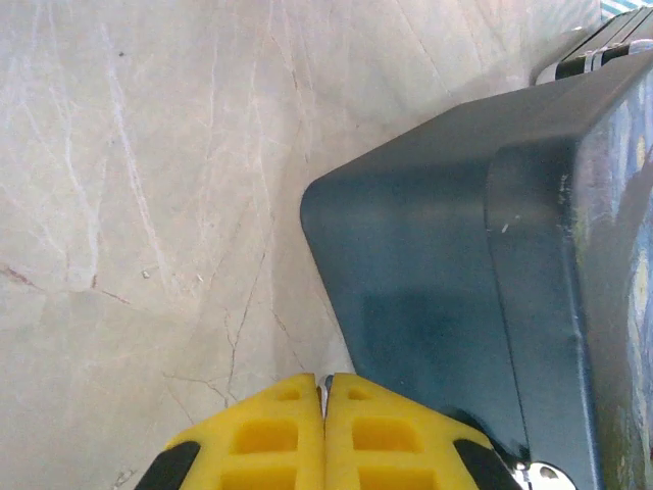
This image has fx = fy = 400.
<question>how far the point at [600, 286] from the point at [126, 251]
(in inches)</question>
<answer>~4.0 inches</answer>
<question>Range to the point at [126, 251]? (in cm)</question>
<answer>~8.9 centimetres</answer>
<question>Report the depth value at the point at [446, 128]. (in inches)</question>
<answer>~5.3 inches</answer>
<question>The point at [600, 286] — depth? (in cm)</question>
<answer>~8.3 centimetres</answer>
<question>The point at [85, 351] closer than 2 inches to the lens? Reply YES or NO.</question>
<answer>NO</answer>
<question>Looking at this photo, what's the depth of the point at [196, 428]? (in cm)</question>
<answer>~6.7 centimetres</answer>
